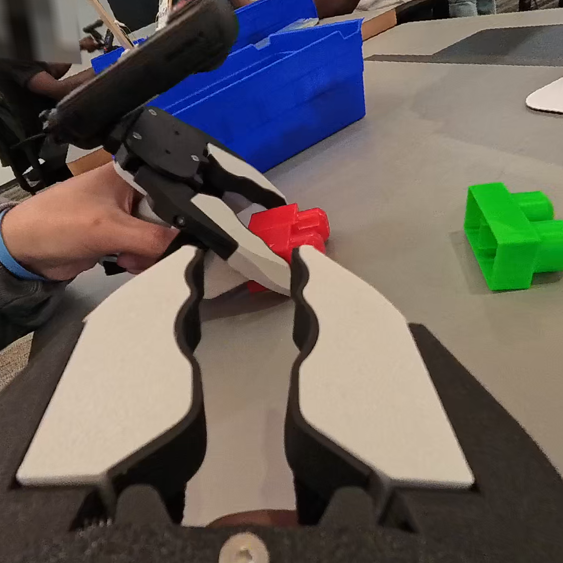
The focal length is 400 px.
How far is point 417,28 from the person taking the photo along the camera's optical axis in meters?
0.771

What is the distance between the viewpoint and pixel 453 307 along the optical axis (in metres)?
0.231

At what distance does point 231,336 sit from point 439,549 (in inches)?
8.66

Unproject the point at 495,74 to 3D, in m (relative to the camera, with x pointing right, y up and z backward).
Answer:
(0.237, 0.236, -0.479)

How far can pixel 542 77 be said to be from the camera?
0.430 metres

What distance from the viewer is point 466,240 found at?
271mm

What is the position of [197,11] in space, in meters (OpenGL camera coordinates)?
(-0.042, 0.131, -0.192)

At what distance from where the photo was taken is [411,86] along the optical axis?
0.537 meters

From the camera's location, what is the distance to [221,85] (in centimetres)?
58.5

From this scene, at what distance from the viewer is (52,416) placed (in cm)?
6.8

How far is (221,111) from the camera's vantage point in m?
0.400

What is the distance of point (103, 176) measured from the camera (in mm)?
262

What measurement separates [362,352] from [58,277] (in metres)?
0.265

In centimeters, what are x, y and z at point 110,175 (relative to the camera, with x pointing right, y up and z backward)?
(-11.6, 7.1, -26.1)
